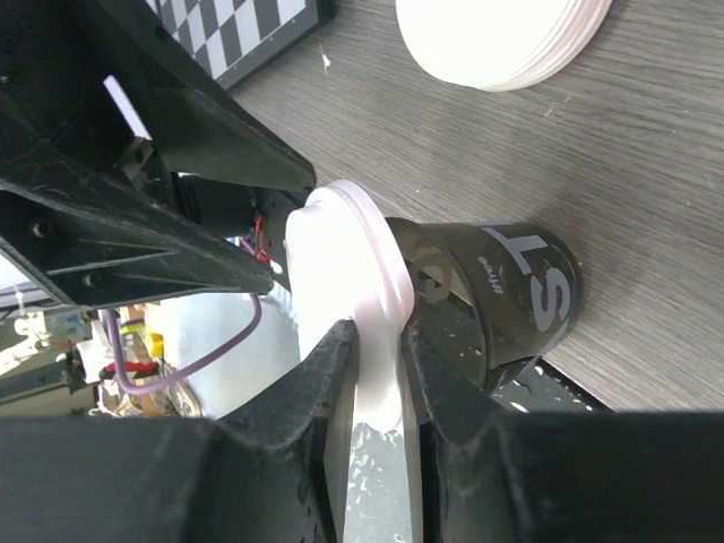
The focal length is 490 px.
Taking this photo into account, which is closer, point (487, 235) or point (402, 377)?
point (402, 377)

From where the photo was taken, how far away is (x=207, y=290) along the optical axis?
0.649 feet

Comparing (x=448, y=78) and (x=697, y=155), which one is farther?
(x=448, y=78)

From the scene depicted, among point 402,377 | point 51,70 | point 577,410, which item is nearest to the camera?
point 402,377

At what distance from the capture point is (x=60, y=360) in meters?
1.323

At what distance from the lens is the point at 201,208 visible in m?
0.436

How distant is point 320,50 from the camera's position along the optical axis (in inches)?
14.25

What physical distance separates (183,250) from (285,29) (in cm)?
24.3

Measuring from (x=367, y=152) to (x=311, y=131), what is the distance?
73 millimetres

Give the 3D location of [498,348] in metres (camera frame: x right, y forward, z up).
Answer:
(0.049, 0.172, -0.028)

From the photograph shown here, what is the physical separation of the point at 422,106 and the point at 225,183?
0.226 meters

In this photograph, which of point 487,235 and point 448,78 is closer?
point 487,235

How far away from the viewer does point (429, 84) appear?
11.15 inches

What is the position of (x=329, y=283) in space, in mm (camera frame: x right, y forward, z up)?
(-10, 153, -4)

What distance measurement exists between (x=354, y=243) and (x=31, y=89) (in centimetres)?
12.5

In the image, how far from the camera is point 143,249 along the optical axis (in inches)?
7.14

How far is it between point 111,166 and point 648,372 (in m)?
0.249

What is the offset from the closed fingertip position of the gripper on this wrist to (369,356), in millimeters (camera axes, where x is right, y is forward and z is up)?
(-3, -3, -5)

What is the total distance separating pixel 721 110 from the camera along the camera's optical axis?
0.560 ft

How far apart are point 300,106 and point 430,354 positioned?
329mm

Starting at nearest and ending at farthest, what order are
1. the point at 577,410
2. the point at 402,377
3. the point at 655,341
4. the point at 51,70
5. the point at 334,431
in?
the point at 334,431, the point at 402,377, the point at 51,70, the point at 655,341, the point at 577,410

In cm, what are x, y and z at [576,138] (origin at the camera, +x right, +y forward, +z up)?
(9.7, 21.7, 6.0)

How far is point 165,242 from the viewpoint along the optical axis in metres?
0.177

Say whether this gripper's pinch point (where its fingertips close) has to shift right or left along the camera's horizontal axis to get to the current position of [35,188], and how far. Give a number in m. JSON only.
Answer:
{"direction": "left", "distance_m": 0.101}

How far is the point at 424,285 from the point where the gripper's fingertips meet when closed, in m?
0.027

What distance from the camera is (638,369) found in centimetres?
21.3

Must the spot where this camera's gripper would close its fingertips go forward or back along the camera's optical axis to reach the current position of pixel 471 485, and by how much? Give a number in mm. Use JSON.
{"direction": "back", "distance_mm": 102}
